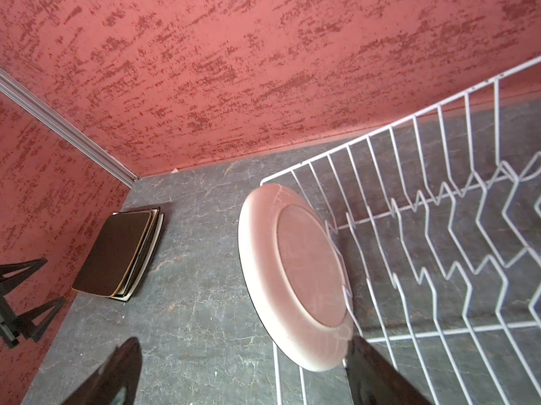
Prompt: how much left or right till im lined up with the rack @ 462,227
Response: Right 28.1cm.

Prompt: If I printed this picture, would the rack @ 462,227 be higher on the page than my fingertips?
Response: Yes.

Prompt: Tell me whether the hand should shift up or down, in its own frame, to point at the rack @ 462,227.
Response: Down.

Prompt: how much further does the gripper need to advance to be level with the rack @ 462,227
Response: Roughly 20.3cm.

